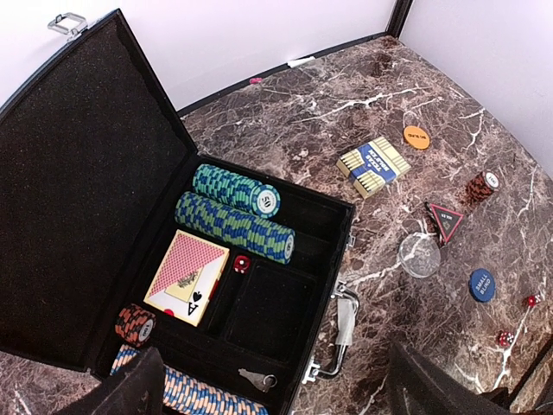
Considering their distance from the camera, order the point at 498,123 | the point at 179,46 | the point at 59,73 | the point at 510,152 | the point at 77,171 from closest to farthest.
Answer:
the point at 59,73 < the point at 77,171 < the point at 179,46 < the point at 510,152 < the point at 498,123

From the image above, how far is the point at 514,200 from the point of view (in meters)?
0.406

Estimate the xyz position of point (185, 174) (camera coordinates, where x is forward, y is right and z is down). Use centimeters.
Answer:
(34.5, -10.0, -4.1)

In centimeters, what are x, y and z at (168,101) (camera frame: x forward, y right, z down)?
(29.9, -11.0, -11.7)

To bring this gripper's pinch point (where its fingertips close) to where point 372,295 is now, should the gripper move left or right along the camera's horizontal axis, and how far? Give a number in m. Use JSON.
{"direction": "right", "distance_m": 0.120}

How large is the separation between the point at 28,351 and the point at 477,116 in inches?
31.06

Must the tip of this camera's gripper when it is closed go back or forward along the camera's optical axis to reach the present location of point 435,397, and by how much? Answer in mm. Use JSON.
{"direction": "back", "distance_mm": 34}

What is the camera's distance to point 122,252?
0.945 ft

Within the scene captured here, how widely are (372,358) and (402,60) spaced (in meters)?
0.599

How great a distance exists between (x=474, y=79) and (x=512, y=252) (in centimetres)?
44.2

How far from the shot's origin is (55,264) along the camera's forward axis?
0.694ft

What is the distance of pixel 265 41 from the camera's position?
0.462 metres

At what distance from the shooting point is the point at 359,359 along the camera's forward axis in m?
0.293

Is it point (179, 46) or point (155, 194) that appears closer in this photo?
point (155, 194)

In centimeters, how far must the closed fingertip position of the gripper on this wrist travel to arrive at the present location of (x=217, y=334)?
21.5

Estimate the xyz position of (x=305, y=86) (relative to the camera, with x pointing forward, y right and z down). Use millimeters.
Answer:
(490, 64, -215)

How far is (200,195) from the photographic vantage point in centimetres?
34.5

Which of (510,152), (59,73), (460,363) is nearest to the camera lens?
(59,73)

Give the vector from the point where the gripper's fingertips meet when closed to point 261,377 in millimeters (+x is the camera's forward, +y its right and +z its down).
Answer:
(181, -11, 120)

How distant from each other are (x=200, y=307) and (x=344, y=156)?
267 millimetres

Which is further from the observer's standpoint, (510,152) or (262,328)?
(510,152)

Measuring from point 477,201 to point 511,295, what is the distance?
159 mm

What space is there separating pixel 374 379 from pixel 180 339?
8.63 inches

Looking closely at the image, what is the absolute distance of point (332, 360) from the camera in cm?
29.2

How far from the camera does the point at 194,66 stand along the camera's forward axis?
41.0 cm

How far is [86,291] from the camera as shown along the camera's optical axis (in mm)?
247

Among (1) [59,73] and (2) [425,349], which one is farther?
(2) [425,349]
